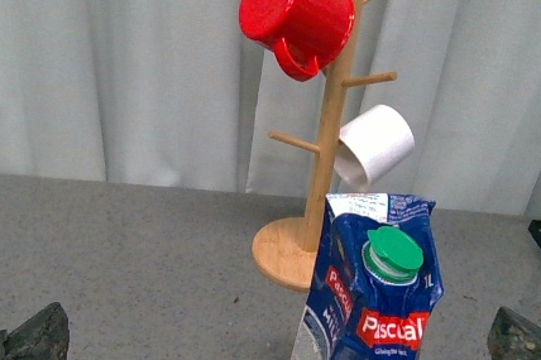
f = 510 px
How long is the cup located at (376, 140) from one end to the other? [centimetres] 8.9 cm
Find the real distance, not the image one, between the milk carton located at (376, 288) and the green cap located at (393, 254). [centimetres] 2.1 cm
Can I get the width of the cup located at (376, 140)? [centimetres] 6.4 cm
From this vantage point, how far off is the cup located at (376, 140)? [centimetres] 50.7 cm
